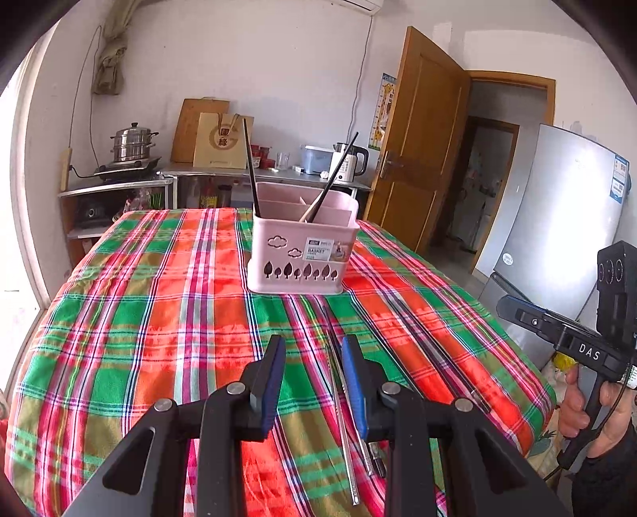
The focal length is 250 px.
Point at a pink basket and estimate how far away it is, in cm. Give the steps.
Position in the image: (295, 257)
Edges: (252, 236), (352, 247)
Span in the image = sqrt((352 - 252)^2 + (247 - 236)^2) = 101 px
True span: about 13.8 cm
Distance from the camera = focal length * true span / span in the image = 250 * 13.8 / 101 = 34.2 cm
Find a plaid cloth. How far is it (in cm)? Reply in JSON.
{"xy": [158, 315], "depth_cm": 25.6}
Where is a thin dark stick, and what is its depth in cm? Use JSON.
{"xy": [313, 214], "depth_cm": 34.4}
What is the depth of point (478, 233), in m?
3.48
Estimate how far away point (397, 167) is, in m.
1.40
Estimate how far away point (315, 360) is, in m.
0.26
